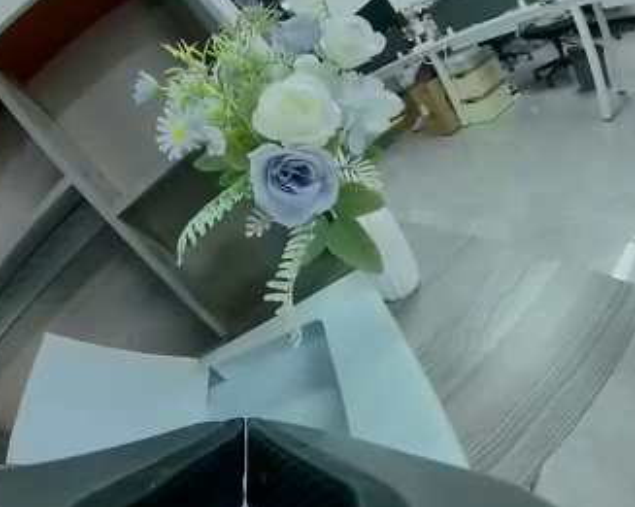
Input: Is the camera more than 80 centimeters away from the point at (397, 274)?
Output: no
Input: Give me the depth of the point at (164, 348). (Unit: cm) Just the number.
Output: 47.4
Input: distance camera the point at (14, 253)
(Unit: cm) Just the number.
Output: 25.5
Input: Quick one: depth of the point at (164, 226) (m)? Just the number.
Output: 0.433
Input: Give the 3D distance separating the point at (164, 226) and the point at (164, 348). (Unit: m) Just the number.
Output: 0.230
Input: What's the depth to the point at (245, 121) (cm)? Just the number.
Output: 16.4
